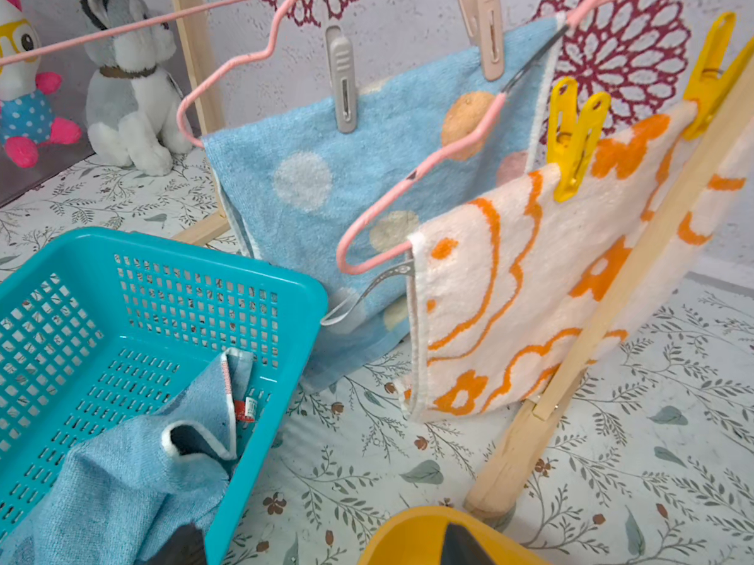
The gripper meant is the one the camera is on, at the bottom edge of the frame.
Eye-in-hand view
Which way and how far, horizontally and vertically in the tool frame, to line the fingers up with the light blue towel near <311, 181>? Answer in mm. left: 10; up: 29
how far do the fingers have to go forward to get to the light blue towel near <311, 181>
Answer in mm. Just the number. 252
